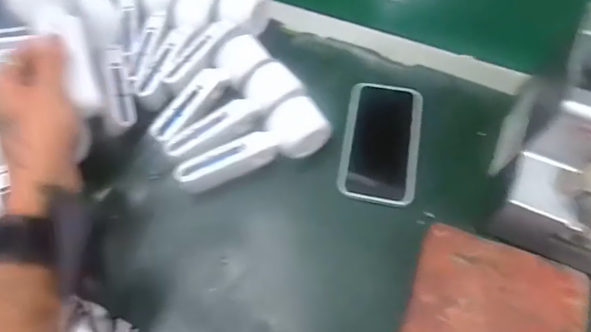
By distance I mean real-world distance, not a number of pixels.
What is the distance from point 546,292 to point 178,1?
493 mm

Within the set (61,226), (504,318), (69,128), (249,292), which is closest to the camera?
(61,226)

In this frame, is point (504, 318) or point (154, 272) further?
point (154, 272)

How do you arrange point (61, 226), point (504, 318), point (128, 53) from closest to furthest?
point (61, 226), point (504, 318), point (128, 53)

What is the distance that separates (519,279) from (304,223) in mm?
194

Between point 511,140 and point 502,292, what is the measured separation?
6.23 inches

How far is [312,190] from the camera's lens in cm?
46.2

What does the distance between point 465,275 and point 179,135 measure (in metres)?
0.306

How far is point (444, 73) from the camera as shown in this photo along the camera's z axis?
526 mm

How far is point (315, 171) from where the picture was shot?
471 mm

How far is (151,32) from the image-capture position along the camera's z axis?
51.7cm

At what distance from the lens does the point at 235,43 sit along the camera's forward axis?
1.658 ft

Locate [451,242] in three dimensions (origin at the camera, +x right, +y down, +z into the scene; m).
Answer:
(0.139, 0.069, 0.406)

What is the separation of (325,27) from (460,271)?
1.121 feet

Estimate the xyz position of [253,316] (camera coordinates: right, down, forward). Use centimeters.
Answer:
(-4.1, 14.2, 41.1)

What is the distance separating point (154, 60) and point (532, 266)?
443 millimetres

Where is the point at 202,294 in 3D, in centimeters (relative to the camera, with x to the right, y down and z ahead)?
(-9.2, 12.5, 41.9)

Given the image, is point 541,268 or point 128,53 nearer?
point 541,268

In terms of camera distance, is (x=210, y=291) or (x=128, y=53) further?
(x=128, y=53)

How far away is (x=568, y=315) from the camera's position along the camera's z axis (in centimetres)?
37.9

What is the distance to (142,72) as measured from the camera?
49.2cm

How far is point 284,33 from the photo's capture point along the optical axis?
0.559m

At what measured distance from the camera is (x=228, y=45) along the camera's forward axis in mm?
504
